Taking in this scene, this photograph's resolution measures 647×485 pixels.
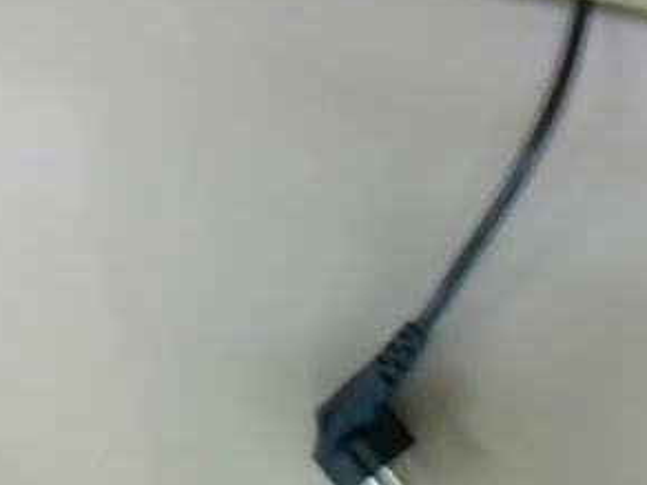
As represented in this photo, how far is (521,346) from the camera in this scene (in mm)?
292

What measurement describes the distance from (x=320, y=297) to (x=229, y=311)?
1.61 inches

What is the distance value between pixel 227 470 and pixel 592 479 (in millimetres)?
154

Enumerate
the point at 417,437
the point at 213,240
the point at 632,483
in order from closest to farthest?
the point at 632,483
the point at 417,437
the point at 213,240

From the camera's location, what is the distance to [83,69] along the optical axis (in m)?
0.356

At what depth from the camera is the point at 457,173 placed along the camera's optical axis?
0.982ft

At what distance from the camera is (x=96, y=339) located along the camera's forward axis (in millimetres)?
356

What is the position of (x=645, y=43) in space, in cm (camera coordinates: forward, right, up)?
(27.4, 11.7, 7.6)

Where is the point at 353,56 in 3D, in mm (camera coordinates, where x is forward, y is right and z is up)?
(312, 11, 74)

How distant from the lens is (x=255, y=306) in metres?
0.328

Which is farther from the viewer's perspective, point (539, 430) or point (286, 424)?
point (286, 424)

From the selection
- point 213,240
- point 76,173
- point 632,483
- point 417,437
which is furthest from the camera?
point 76,173

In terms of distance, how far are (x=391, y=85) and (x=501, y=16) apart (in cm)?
5.0

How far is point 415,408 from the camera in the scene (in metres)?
0.306

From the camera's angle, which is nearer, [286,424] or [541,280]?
[541,280]

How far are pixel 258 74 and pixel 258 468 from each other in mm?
165

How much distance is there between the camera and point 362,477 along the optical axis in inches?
10.96

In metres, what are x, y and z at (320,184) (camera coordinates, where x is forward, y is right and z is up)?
(0.318, -0.001, 0.023)

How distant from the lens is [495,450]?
29.5 cm

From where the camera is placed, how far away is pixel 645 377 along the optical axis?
0.276m

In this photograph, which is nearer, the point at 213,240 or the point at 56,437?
the point at 213,240

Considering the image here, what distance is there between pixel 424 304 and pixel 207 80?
0.431 feet

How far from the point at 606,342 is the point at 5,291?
0.912ft
